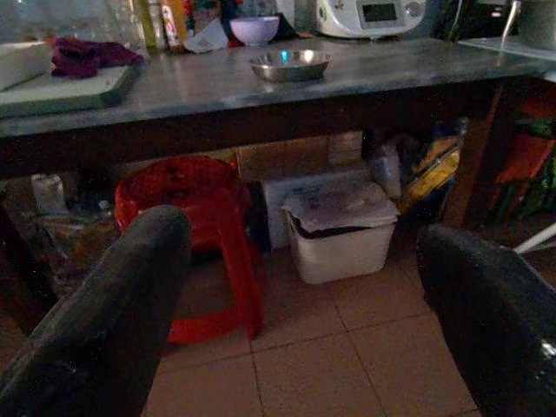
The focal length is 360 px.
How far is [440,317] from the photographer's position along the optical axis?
0.294 feet

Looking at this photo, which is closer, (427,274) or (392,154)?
(427,274)

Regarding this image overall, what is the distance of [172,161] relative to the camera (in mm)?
949

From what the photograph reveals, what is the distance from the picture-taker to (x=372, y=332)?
39.99 inches

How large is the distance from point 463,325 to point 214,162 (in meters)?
0.897

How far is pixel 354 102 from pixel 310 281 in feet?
2.288

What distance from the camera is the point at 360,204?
1070mm

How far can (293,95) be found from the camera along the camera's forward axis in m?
0.562

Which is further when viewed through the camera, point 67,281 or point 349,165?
point 349,165

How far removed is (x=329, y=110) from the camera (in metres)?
0.612

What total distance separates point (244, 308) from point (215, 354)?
16.6cm

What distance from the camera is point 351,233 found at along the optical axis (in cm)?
105.0

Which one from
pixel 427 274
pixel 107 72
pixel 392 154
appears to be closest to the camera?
pixel 427 274

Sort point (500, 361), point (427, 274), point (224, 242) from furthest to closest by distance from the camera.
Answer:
point (224, 242) → point (427, 274) → point (500, 361)

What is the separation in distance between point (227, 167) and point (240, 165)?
22.6cm

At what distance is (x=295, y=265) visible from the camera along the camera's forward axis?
1.238 metres

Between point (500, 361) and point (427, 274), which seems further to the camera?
point (427, 274)

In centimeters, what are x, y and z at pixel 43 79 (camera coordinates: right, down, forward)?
(-43.6, -23.7, 64.1)

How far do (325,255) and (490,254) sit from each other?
1034mm

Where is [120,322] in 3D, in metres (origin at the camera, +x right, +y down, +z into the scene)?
(-0.028, 0.020, 0.061)

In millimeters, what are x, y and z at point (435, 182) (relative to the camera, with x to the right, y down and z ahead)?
(482, -80, 1096)

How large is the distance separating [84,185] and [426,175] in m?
1.109

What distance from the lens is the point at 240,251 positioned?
2.863 ft
